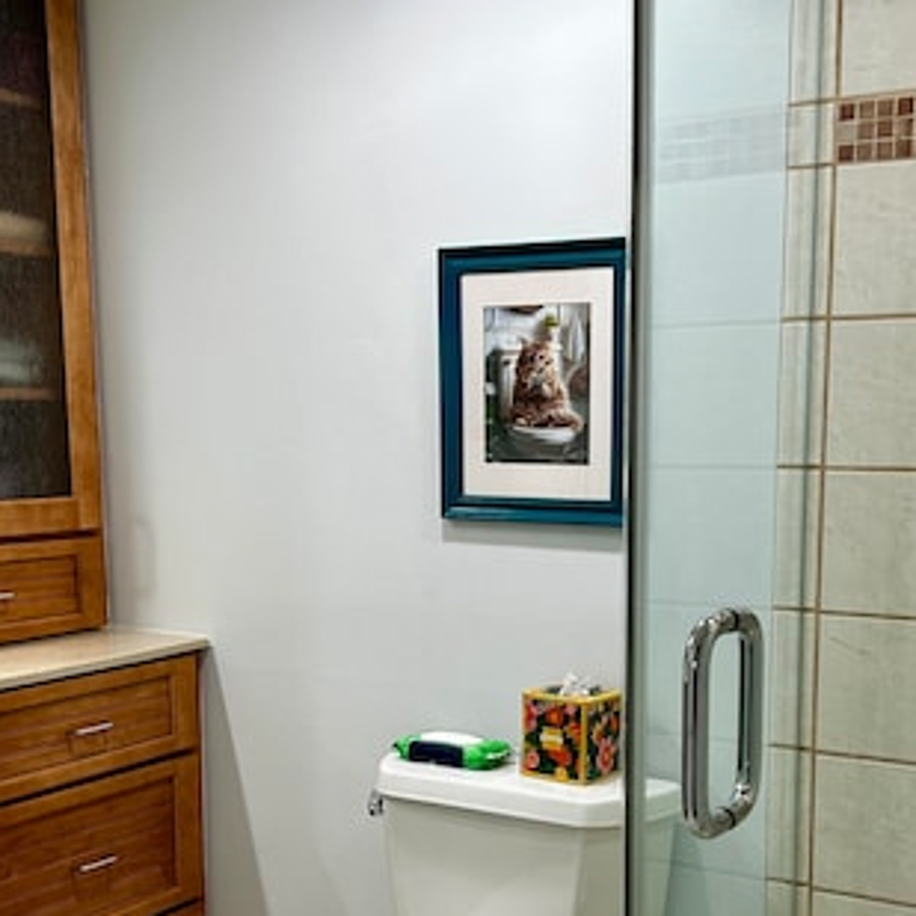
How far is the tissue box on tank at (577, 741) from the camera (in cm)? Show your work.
Edges: (521, 734), (621, 734)
Real size ≈ 14.8 cm
Size in the image = 621 - 521 = 100 px
Focal length ≈ 1390 px
Depth = focal length · real size / size in the image = 1390 · 14.8 / 100 = 205.7 cm
